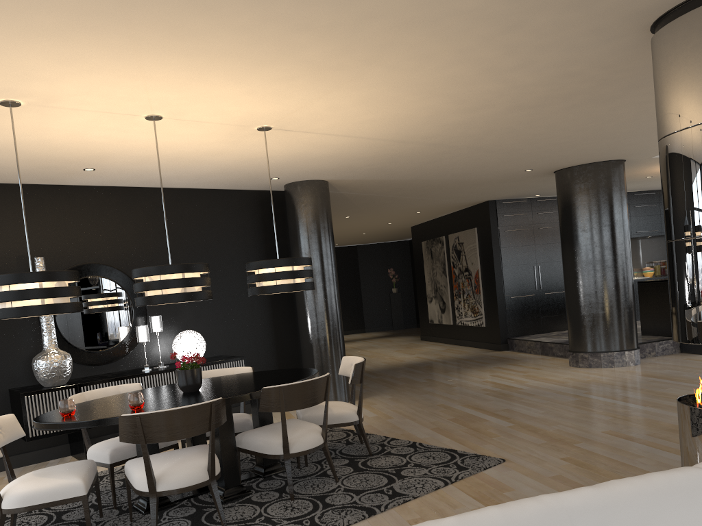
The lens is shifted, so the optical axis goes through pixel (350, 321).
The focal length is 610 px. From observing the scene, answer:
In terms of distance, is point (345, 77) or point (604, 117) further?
point (604, 117)

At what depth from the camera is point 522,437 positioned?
510cm

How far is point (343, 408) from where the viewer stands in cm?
494

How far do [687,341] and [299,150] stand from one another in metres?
3.71

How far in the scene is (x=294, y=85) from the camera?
390 centimetres

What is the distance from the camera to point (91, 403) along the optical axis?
4268 millimetres

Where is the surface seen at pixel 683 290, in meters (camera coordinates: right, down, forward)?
(1.88, -0.18, 3.43)

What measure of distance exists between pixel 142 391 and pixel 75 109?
206 centimetres

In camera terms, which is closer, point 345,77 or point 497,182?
point 345,77

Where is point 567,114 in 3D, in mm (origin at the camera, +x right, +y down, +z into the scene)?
(1903, -1822, 5325)

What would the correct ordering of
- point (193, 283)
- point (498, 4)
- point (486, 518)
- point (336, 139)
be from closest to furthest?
point (486, 518) < point (498, 4) < point (193, 283) < point (336, 139)

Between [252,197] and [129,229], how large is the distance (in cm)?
159

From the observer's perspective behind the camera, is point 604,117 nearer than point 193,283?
No

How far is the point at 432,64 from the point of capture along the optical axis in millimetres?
3780

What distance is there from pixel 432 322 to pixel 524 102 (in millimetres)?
9091

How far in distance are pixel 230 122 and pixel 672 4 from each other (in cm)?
296

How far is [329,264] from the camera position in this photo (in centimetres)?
733

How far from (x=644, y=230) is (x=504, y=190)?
3760 mm

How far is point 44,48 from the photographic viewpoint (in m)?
3.02

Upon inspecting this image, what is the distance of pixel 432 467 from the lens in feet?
14.7

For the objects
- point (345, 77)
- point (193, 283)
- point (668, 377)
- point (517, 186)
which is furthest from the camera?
point (517, 186)

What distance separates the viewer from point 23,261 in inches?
232

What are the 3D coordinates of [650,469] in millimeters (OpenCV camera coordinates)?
(1996, 989, 4027)
